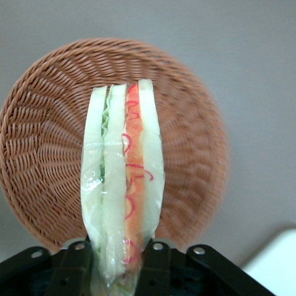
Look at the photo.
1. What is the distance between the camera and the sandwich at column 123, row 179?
approximately 130 millimeters
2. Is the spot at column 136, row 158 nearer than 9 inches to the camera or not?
yes
